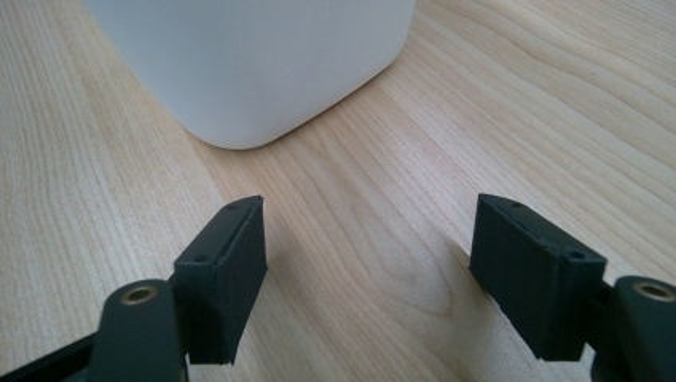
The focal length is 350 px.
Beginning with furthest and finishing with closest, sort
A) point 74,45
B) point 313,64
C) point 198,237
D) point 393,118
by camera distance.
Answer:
1. point 74,45
2. point 393,118
3. point 313,64
4. point 198,237

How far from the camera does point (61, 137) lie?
134 mm

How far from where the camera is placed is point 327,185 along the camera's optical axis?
0.121 meters

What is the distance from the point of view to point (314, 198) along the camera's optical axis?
0.119 meters

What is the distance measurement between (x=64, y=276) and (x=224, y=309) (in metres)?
0.076

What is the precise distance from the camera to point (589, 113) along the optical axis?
0.137m

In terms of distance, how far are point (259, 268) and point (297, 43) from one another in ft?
0.215

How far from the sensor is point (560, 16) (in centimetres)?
16.9

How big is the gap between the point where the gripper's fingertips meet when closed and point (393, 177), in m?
0.019

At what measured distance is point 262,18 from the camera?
0.088 metres

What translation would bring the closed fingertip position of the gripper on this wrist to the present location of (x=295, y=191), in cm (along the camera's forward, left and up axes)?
(0.8, 2.3, 0.6)

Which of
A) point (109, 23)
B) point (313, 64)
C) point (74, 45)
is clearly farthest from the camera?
point (74, 45)

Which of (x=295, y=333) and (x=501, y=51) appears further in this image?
(x=501, y=51)

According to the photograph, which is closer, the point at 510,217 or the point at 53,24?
the point at 510,217

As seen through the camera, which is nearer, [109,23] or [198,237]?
[198,237]

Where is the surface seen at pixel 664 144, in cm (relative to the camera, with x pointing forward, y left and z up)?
(12.8, -12.2, 1.7)

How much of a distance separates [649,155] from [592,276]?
0.322ft

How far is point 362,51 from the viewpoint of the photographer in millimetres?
126

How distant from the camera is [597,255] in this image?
0.062 meters

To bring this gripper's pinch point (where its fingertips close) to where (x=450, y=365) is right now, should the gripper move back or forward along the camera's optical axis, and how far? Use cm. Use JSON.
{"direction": "back", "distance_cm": 2.0}

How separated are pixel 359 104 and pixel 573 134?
8.3 centimetres

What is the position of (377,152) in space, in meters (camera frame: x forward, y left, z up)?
(0.128, -0.015, 0.014)

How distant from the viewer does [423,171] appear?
124 mm

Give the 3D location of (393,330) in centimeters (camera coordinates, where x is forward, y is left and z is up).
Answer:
(9.7, -1.6, -3.9)

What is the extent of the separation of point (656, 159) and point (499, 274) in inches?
3.77

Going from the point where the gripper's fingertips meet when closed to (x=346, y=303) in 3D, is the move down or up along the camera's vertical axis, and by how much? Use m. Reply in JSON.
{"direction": "down", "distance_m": 0.026}

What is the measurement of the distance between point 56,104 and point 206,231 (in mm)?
123
